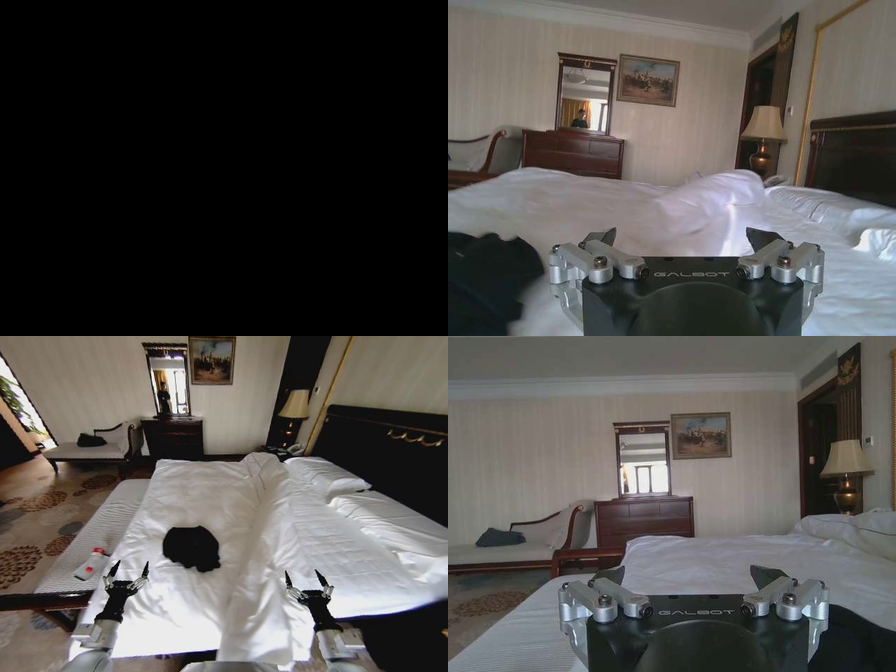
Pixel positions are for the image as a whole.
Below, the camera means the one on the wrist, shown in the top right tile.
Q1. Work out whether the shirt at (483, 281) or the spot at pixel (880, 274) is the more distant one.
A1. The spot at pixel (880, 274) sits farther back.

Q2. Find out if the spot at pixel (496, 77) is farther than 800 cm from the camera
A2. no

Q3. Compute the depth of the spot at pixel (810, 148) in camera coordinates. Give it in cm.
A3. Approximately 211.2 cm.

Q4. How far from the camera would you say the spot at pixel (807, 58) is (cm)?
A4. 238.3 cm, roughly.

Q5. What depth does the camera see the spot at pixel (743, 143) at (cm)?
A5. It's roughly 375.0 cm from the lens.

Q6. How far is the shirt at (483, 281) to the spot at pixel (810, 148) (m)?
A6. Just about 2.214 m.

